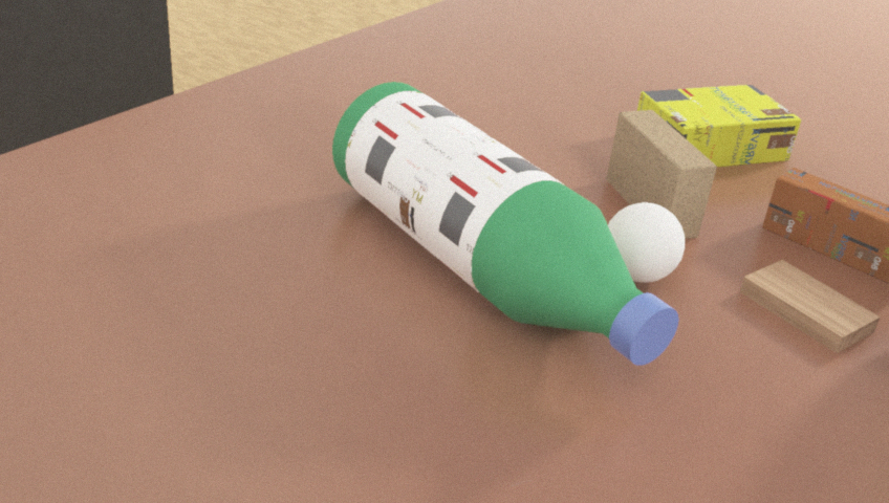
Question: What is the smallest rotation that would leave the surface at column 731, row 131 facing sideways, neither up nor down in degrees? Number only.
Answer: 0

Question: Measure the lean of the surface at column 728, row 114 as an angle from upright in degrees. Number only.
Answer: 90

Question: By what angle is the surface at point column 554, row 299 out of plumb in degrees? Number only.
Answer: 4

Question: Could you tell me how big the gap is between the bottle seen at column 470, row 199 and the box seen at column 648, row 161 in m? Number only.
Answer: 0.078

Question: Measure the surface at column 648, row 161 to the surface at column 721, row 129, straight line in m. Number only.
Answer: 0.094

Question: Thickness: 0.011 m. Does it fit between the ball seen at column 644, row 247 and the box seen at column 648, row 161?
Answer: Yes

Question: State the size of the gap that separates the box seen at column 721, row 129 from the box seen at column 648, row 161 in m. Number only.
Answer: 0.029

